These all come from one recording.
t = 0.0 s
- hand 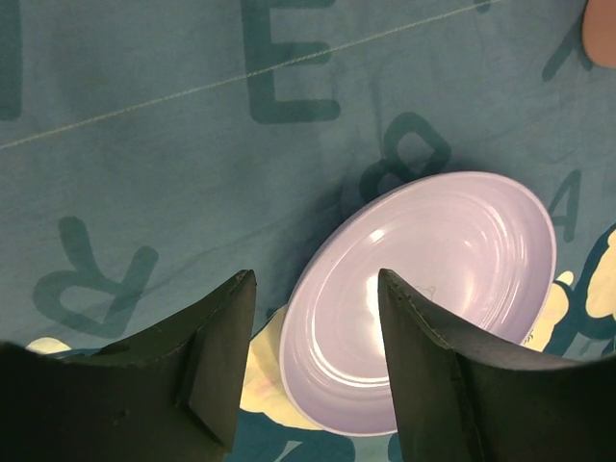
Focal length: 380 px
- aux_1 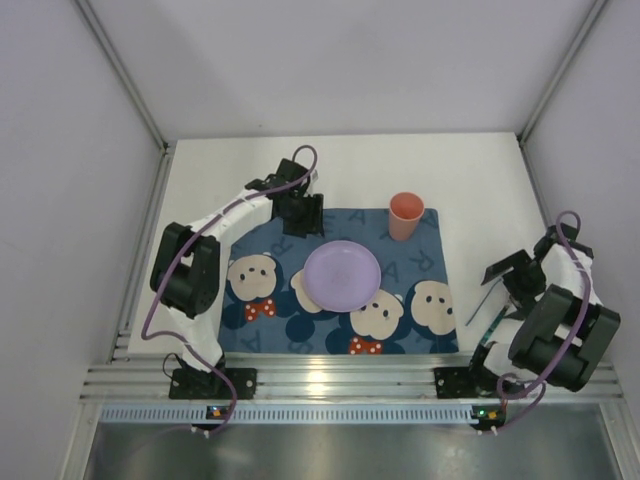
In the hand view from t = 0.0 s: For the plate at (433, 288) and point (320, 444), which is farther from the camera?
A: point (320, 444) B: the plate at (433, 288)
A
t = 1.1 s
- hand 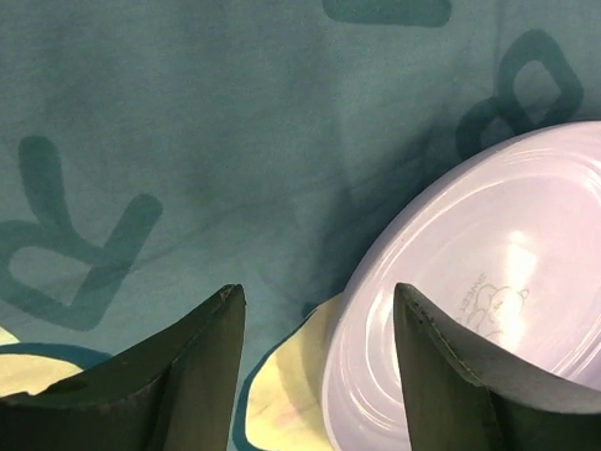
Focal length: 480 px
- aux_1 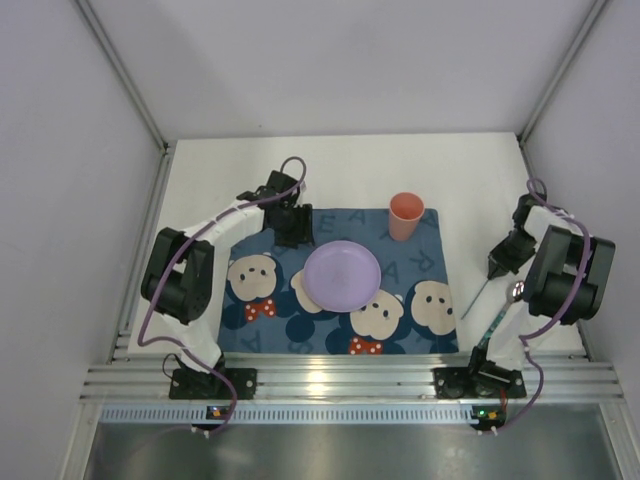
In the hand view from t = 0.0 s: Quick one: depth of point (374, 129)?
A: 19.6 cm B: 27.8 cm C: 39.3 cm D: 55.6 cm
A
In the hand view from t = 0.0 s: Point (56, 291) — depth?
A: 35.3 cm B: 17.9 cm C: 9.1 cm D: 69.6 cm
B
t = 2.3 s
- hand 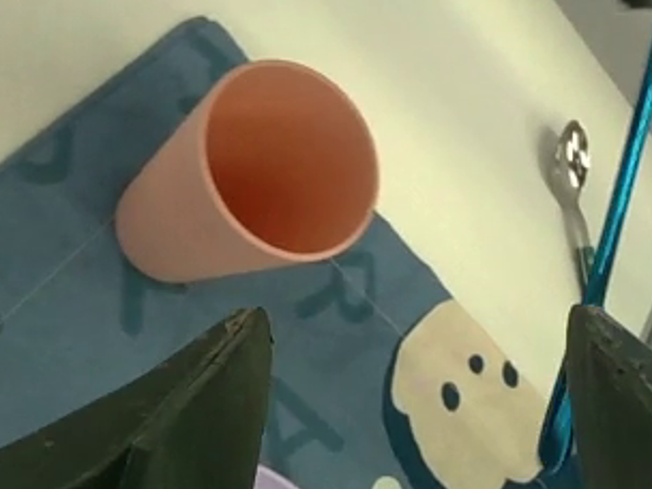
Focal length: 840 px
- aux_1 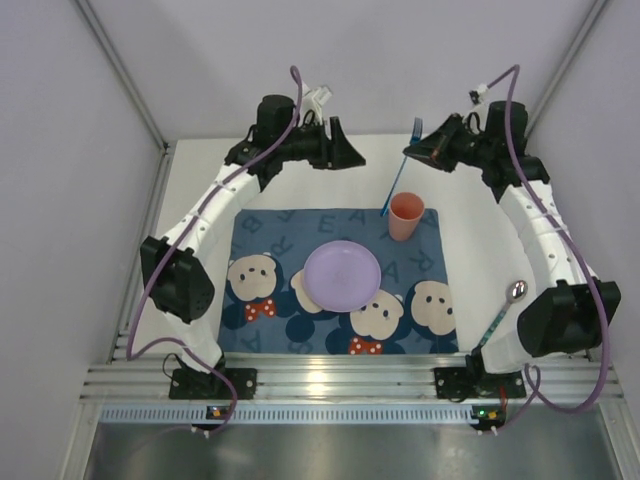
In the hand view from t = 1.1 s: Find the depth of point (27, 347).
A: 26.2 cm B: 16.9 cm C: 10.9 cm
B
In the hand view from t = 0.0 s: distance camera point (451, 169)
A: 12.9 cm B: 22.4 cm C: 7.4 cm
B
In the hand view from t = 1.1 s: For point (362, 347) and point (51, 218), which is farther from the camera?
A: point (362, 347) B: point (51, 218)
A
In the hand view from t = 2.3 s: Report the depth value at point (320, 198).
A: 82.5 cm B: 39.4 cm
B
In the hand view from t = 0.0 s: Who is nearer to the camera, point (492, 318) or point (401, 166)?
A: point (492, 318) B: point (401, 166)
B
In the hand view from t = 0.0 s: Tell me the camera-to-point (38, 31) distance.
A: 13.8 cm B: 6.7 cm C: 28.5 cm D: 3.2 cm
A
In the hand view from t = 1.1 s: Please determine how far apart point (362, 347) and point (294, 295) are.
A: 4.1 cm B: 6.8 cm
A
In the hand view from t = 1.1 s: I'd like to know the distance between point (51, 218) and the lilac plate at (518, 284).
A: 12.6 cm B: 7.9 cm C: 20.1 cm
C
